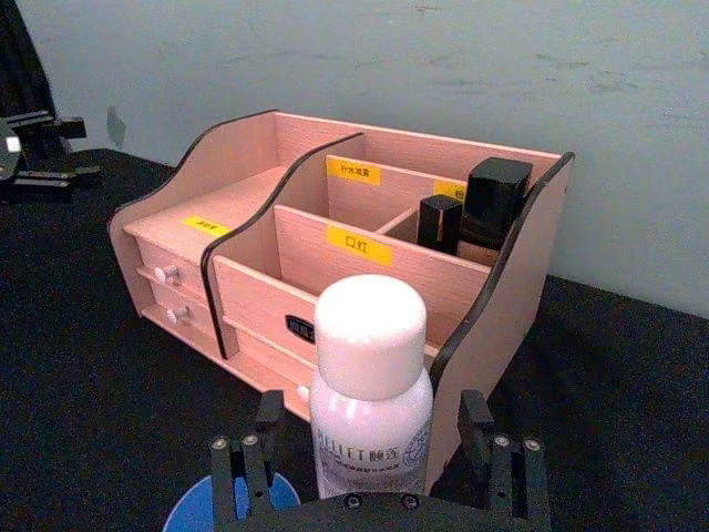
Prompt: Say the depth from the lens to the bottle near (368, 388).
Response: Seen from the camera, the bottle near (368, 388) lies at a depth of 132 mm.

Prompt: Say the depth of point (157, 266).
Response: Seen from the camera, point (157, 266) lies at a depth of 341 mm.

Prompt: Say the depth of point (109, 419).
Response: Seen from the camera, point (109, 419) lies at a depth of 282 mm.

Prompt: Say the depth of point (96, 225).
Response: Seen from the camera, point (96, 225) lies at a depth of 534 mm.

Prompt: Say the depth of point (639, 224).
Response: Seen from the camera, point (639, 224) lies at a depth of 363 mm.

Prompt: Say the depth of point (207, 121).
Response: Seen from the camera, point (207, 121) lies at a depth of 631 mm.

